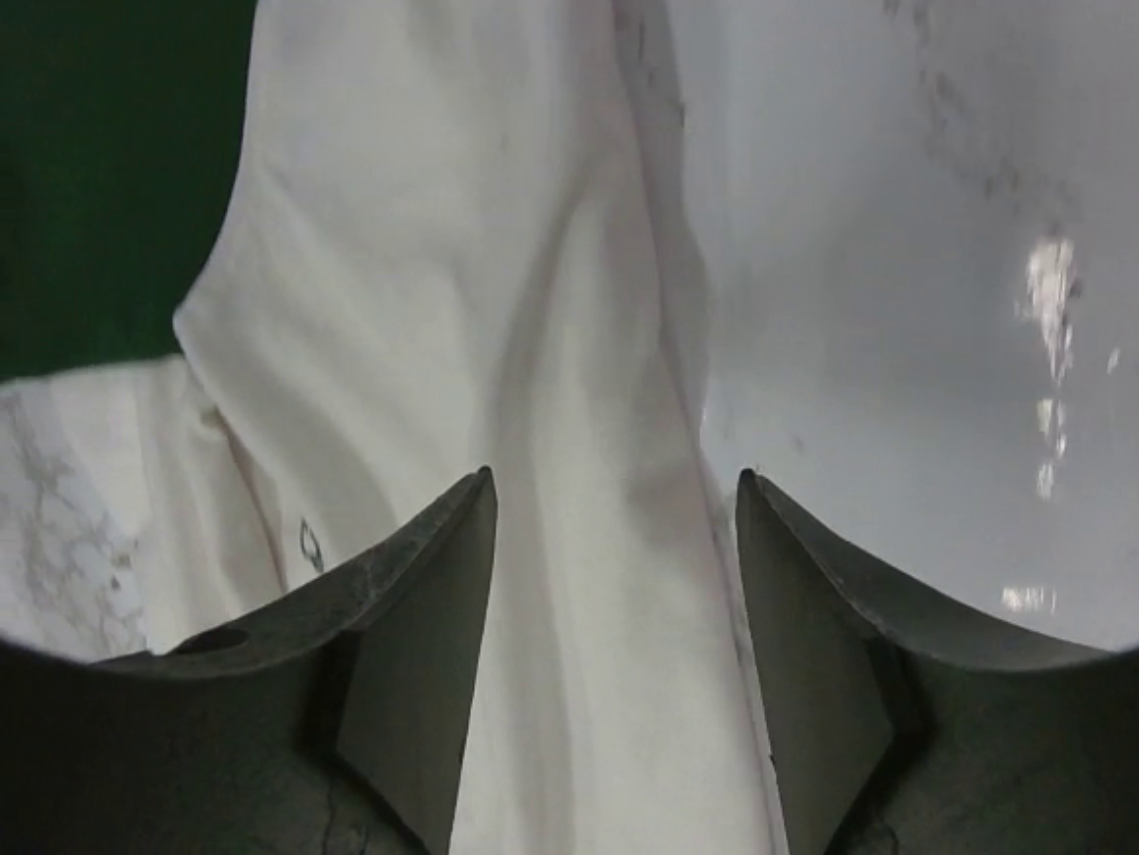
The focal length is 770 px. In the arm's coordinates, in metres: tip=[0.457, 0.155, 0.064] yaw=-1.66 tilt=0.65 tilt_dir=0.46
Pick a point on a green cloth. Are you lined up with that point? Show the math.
Green cloth: pixel (128, 6)
Going straight down, the gripper lands at: (682, 415)
Gap right in the image ≈ -0.155 m
Gap up in the image ≈ 0.100 m
Image right, in the arm's axes = (cos(yaw), sin(yaw)) = (cos(-1.66), sin(-1.66)) = (-0.089, -0.996)
Image up, in the arm's axes = (-sin(yaw), cos(yaw)) = (0.996, -0.089)
Move = gap right × image right + gap up × image up = -0.155 × (-0.089, -0.996) + 0.100 × (0.996, -0.089) = (0.113, 0.145) m
Goal = tip + move = (0.457, 0.155) + (0.113, 0.145) = (0.570, 0.300) m
Length of the move = √(0.113² + 0.145²) = 0.184 m
Lined up (within 0.02 m)? 0.184 ≥ 0.02, so no
